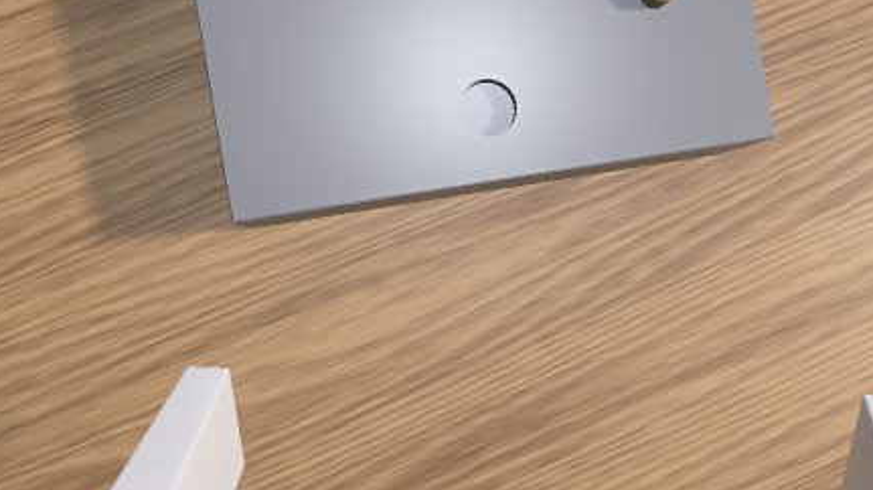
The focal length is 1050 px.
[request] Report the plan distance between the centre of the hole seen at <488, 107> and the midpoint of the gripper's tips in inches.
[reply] 2 inches
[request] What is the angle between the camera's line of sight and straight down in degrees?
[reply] 3°
